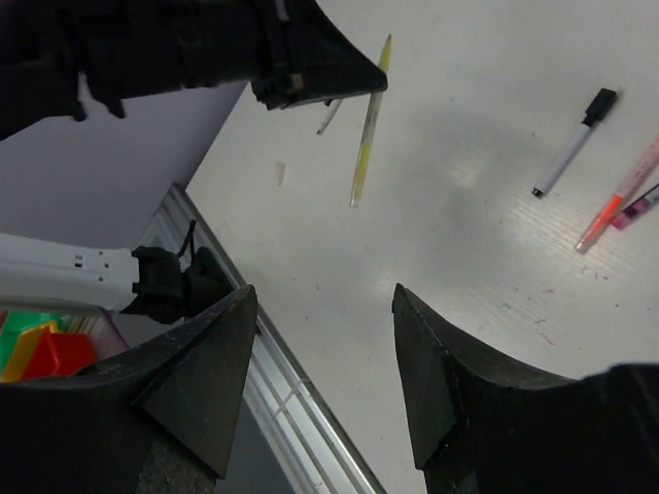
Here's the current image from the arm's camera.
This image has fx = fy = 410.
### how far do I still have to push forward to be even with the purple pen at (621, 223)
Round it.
0.14 meters

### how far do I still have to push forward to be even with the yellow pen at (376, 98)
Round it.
0.22 meters

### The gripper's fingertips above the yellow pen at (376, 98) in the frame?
no

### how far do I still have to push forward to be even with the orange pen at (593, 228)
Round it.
0.14 meters

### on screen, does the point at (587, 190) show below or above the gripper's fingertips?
above

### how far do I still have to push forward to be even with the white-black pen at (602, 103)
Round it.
0.23 meters

